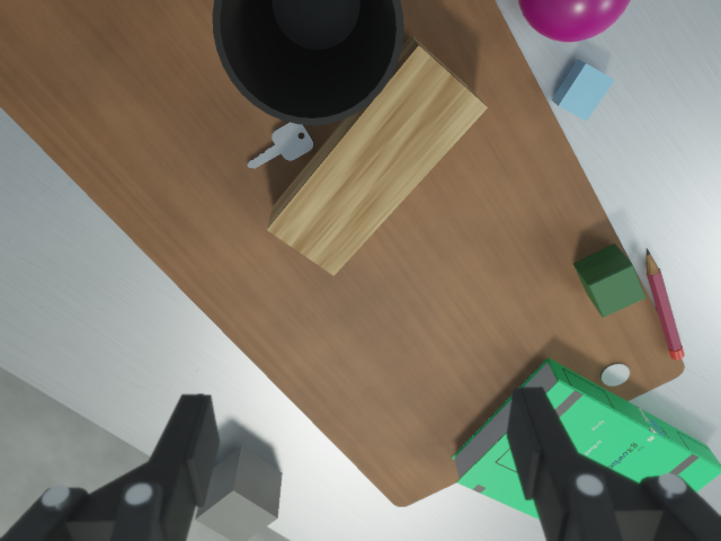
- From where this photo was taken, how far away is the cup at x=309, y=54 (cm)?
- Maybe 32.8 cm.
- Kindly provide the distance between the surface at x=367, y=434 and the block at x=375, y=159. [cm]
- It comes to 24.3 cm.
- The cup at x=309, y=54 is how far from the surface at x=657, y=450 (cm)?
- About 38.7 cm apart.
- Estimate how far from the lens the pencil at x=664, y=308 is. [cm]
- I'd say 42.3 cm.
